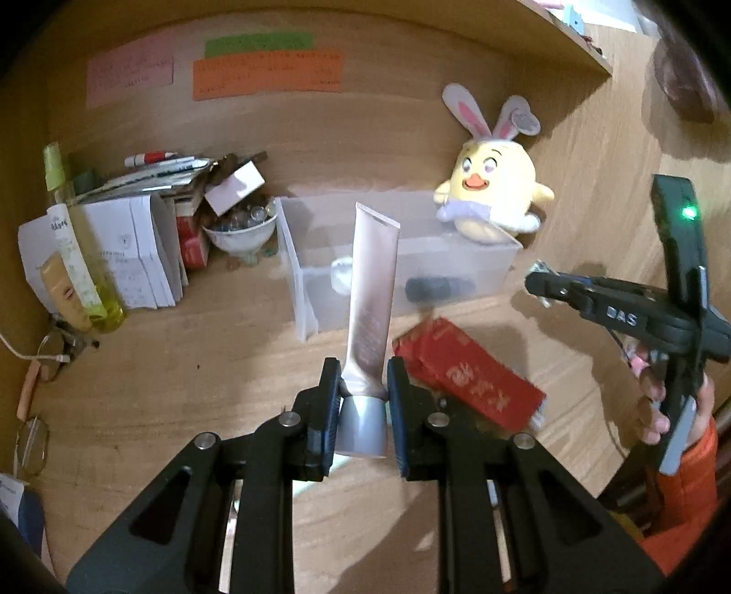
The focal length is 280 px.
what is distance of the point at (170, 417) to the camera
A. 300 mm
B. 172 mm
B
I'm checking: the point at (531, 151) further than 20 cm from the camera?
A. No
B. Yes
B
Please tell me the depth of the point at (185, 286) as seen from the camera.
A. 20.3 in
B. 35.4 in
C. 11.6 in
C
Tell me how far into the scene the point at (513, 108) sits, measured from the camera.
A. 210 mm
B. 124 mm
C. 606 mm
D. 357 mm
D
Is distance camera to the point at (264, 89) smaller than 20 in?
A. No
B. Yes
B
